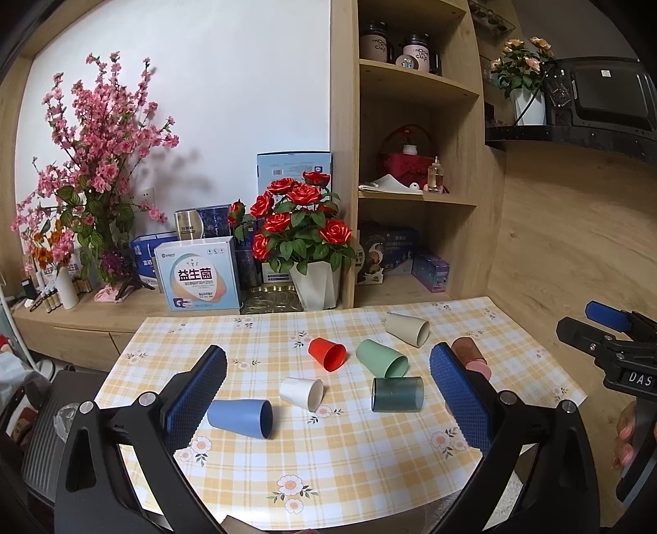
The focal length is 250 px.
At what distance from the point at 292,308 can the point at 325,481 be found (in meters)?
0.566

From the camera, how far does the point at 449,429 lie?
1.162 feet

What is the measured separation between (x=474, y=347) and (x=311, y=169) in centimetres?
74.8

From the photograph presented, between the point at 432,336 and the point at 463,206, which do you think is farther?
the point at 463,206

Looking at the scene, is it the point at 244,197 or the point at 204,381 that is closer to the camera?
the point at 204,381

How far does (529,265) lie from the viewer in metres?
0.591

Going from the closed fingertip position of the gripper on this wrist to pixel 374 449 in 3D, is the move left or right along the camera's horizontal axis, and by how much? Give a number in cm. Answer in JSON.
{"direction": "right", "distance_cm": 7.8}

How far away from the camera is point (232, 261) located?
74.0cm

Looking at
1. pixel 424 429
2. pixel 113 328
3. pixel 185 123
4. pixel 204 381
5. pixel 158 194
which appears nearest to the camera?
pixel 204 381

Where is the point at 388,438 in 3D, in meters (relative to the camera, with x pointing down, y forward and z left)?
(0.283, 0.356, -0.105)

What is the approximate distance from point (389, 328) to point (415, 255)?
49.1 cm

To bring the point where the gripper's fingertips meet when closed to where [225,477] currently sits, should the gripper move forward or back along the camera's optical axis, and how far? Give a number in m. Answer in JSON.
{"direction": "forward", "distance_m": 0.140}

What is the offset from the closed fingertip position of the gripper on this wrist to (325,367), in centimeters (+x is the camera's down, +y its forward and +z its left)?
(16.5, 38.2, 0.3)

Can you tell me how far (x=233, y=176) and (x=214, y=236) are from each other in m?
0.261

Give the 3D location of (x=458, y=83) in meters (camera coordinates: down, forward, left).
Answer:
(-0.558, 0.510, -0.385)

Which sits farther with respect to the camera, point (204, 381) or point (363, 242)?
point (363, 242)

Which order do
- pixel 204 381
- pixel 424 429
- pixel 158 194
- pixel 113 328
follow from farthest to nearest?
1. pixel 158 194
2. pixel 113 328
3. pixel 424 429
4. pixel 204 381

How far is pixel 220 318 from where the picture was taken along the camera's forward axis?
2.271 feet

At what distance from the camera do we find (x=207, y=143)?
0.814 meters

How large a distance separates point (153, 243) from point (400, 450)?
104.3 cm

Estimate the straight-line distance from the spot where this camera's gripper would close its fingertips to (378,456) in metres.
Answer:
0.336

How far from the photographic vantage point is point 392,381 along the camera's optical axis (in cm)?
40.9

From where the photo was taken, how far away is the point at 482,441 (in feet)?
0.186

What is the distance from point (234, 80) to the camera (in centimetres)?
72.2

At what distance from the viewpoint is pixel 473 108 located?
1.903ft

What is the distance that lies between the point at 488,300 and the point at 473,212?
1.083 feet

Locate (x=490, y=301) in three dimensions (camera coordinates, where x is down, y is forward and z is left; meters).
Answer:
(0.103, 0.785, -0.600)
